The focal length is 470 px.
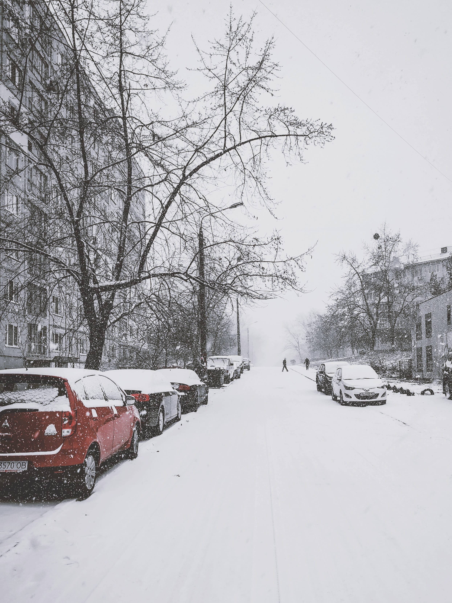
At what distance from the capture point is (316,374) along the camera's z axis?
2739 cm

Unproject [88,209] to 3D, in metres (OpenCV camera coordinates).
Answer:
(-3.56, -2.37, 12.19)

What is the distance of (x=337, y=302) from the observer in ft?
154

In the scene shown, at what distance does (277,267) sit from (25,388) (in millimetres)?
7265

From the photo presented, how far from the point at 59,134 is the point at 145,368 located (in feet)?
38.4

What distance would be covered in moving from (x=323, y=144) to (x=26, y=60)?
642 cm

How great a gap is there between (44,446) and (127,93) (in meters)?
8.95

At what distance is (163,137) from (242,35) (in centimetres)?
283

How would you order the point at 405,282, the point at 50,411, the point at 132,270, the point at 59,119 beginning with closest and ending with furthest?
the point at 50,411 < the point at 59,119 < the point at 132,270 < the point at 405,282

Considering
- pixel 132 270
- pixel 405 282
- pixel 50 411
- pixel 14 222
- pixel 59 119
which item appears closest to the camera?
pixel 50 411

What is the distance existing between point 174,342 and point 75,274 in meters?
3.53

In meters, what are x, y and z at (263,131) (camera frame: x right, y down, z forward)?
(0.88, -4.01, 11.13)

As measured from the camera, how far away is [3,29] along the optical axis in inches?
271

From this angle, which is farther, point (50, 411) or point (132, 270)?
point (132, 270)

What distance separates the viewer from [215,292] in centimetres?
1260

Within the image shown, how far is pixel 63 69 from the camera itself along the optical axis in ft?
33.3

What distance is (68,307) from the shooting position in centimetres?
1210

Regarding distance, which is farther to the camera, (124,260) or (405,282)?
(405,282)

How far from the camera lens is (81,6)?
9.41m

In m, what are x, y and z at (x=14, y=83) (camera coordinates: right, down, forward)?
(-3.55, -3.65, 7.91)

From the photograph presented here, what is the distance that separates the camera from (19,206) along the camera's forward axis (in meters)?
11.4

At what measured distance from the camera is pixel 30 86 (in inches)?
329
